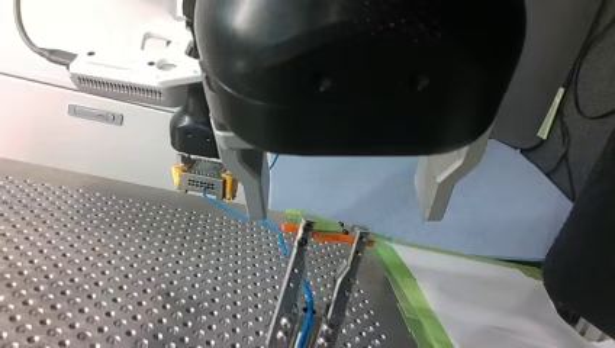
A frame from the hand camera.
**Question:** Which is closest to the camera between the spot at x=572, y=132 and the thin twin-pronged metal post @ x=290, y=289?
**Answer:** The thin twin-pronged metal post @ x=290, y=289

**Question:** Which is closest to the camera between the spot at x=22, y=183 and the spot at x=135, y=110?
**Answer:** The spot at x=22, y=183

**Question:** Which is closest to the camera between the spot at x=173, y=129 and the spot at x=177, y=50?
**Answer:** The spot at x=177, y=50

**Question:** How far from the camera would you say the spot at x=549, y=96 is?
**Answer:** Approx. 107.7 cm

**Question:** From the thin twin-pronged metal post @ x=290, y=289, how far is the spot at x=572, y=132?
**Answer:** Approx. 103.8 cm

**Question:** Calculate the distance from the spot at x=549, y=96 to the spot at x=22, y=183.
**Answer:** Approx. 109.5 cm

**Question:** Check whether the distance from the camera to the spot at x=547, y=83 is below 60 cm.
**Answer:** No

